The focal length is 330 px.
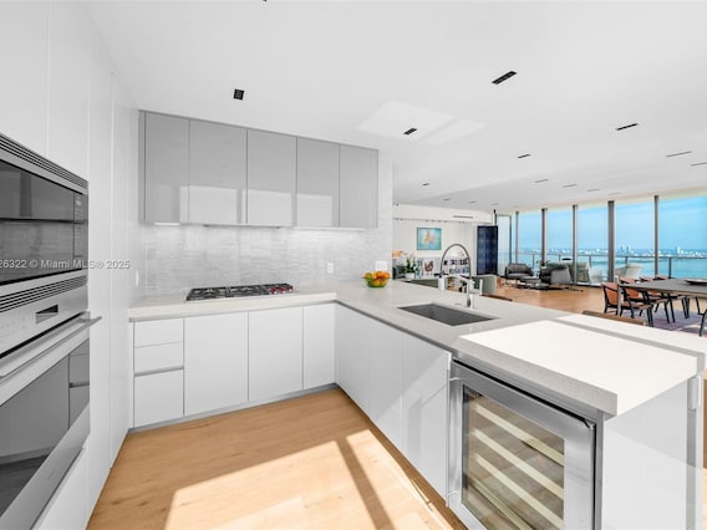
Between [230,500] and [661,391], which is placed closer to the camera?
[661,391]

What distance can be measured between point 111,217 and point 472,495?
2.26m

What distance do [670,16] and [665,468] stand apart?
6.67 ft

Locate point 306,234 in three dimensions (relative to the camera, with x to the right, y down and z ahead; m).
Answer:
(-0.47, -0.31, 3.39)

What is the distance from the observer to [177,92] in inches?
92.6

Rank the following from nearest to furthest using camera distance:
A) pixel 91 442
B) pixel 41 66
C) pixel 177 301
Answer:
pixel 41 66, pixel 91 442, pixel 177 301

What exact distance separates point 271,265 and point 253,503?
1988mm

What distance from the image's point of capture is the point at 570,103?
2.54m

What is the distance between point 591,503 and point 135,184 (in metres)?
3.01

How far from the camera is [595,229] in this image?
31.5 ft

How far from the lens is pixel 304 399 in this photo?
2.76 metres

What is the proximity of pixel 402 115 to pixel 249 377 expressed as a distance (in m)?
2.44

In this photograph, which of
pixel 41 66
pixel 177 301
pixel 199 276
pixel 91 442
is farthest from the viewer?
pixel 199 276

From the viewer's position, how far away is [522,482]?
48.0 inches

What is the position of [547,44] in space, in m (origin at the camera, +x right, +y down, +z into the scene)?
(1.06, -1.21, 1.76)

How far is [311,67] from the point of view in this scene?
2055mm

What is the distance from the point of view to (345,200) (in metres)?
3.32

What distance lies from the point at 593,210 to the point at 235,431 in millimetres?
11163

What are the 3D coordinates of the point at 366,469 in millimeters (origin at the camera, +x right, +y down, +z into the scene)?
(80, 1181, 1908)

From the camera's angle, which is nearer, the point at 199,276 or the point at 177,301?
the point at 177,301

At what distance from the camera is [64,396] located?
47.6 inches

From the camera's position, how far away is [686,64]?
6.46 ft

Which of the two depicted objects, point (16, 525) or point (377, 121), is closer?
point (16, 525)
